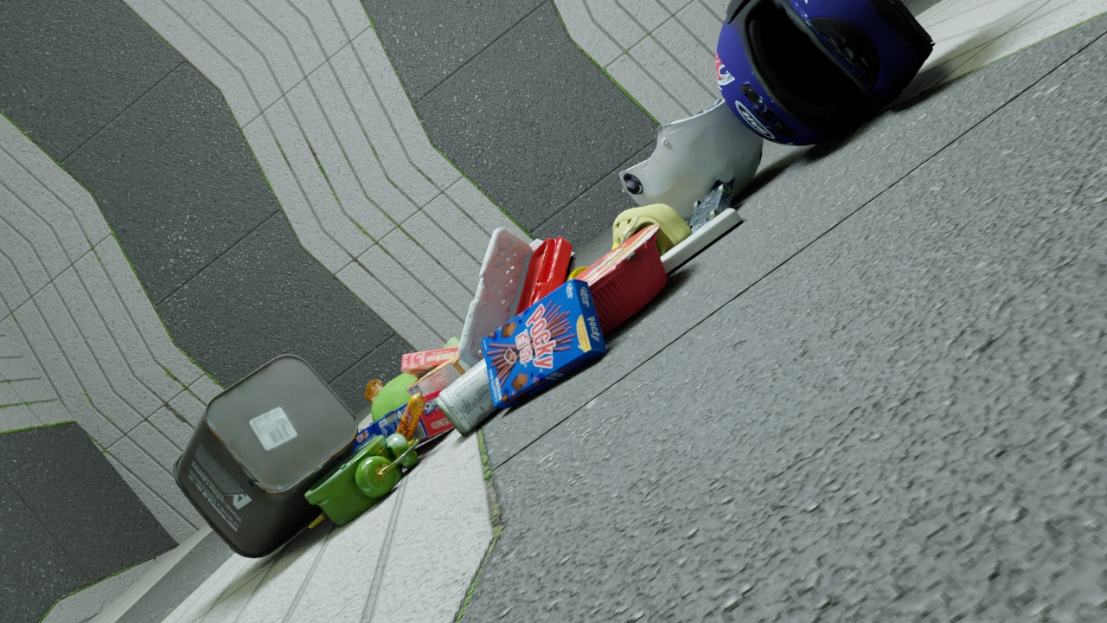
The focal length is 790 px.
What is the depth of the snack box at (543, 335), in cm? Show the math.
Edge pixels: (487, 372), (597, 312)
Actual size: about 13.6 cm
Apparent size = sqrt((597 - 487)^2 + (372 - 312)^2) = 125 px
Distance = focal length * actual size / apparent size = 790 * 13.6 / 125 = 86.0 cm
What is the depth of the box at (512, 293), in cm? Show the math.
Edge pixels: (508, 229), (468, 365)
Actual size: about 18.7 cm
Apparent size = sqrt((508 - 468)^2 + (365 - 229)^2) = 142 px
Distance = focal length * actual size / apparent size = 790 * 18.7 / 142 = 104.0 cm
